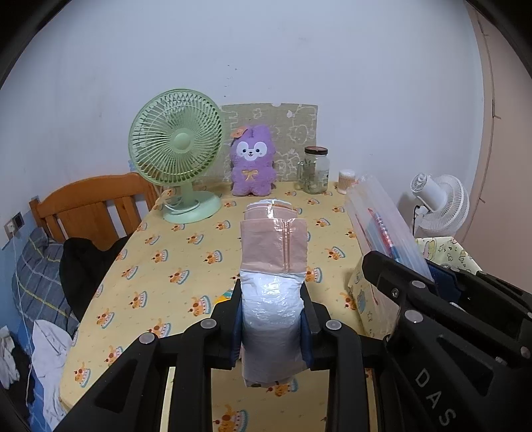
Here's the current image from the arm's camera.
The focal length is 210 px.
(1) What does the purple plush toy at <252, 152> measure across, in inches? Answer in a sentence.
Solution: The real width of the purple plush toy at <252, 152> is roughly 4.9 inches.
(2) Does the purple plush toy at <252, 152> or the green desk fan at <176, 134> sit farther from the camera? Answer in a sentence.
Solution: Between the purple plush toy at <252, 152> and the green desk fan at <176, 134>, the greater distance from the camera belongs to the purple plush toy.
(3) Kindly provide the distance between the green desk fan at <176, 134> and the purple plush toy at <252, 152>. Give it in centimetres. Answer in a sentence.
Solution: Measured in 3D, the distance from the green desk fan at <176, 134> to the purple plush toy at <252, 152> is 26.4 centimetres.
